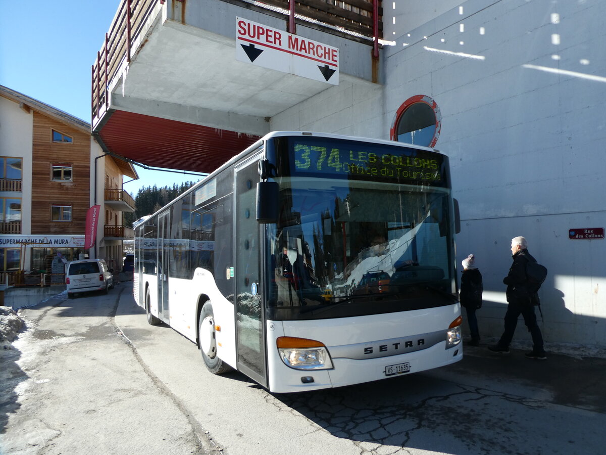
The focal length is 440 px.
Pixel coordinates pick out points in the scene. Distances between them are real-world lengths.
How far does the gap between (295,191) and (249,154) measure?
97cm

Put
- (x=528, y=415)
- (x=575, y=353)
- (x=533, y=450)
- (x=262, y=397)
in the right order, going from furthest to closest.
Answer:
1. (x=575, y=353)
2. (x=262, y=397)
3. (x=528, y=415)
4. (x=533, y=450)

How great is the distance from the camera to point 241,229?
5.02 meters

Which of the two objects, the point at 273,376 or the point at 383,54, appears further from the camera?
the point at 383,54

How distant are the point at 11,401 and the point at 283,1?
27.7ft

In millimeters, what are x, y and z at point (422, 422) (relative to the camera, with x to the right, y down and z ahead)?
(1154, 1881, 4281)

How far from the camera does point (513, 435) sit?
3951 millimetres

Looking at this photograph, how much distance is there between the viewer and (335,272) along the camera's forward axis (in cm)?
426

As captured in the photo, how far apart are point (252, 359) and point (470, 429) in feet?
7.23

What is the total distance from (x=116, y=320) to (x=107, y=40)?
8.36 m

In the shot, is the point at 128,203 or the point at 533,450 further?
the point at 128,203

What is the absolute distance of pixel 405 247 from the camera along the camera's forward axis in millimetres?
4652

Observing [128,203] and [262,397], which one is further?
[128,203]

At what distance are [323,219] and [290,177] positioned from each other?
1.69 feet

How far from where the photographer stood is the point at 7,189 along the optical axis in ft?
97.4

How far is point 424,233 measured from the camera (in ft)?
15.9

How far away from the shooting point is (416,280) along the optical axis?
4.68 metres

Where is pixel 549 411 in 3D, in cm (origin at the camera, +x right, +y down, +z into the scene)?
(251, 188, 452)

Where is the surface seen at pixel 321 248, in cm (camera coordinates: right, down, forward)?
(18, 20, 425)

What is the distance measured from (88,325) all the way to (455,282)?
966 centimetres

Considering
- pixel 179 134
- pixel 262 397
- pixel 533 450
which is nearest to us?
pixel 533 450

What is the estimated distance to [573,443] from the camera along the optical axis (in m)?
3.77

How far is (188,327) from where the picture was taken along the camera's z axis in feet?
23.6
